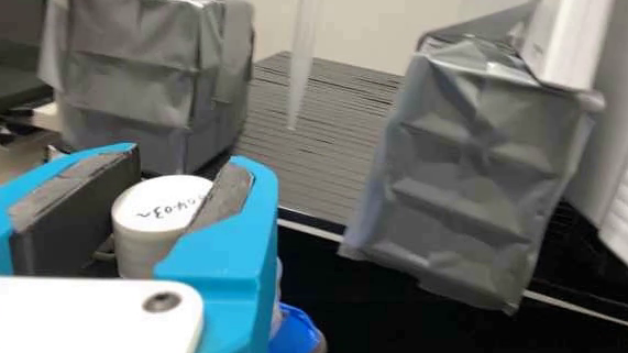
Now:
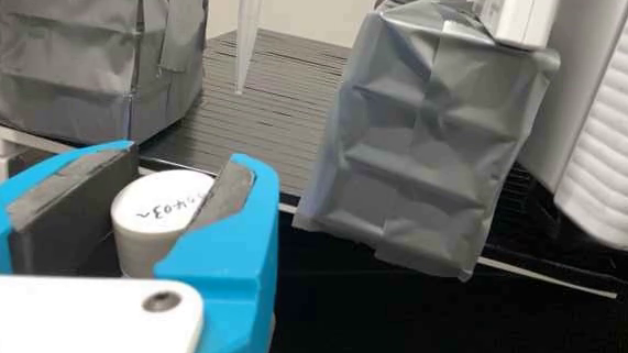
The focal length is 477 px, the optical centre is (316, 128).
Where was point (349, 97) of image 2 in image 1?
[395, 133]
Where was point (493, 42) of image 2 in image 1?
[537, 83]
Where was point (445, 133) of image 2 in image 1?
[490, 169]
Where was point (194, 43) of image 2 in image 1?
[241, 76]
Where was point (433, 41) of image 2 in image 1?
[478, 81]
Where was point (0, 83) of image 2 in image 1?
[68, 114]
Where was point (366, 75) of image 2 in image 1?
[412, 112]
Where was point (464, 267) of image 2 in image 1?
[509, 301]
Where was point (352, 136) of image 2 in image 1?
[398, 170]
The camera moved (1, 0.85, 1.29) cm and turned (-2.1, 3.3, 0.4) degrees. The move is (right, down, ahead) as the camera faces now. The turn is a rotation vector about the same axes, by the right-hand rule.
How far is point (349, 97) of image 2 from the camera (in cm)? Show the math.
Same point in image 1: (395, 133)
Lens distortion: small
With the camera's turn undone = (395, 133) rotated by (2.1, -3.3, -0.4) degrees = (367, 115)
Shift in x = 367 − 349 = 18 px
Pixels from centre = 367 − 316 = 51 px
Depth = (focal length × move right − pixels from centre × move ahead) / shift = (477 × 1 − 51 × 1.29) / 18 = (477 − 65.79) / 18 = 411.21 / 18 = 22.8 cm
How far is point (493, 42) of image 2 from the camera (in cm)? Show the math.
Same point in image 1: (537, 83)
Lens distortion: small
With the camera's turn undone = (537, 83) rotated by (2.1, -3.3, -0.4) degrees = (505, 65)
Shift in y = 65 − 42 = 23 px
Pixels from centre = 65 − 128 = -63 px
Depth = (focal length × move down − pixels from centre × move ahead) / shift = (477 × 0.85 − (-63) × 1.29) / 23 = (405.45 − (-81.27)) / 23 = 486.72 / 23 = 21.2 cm
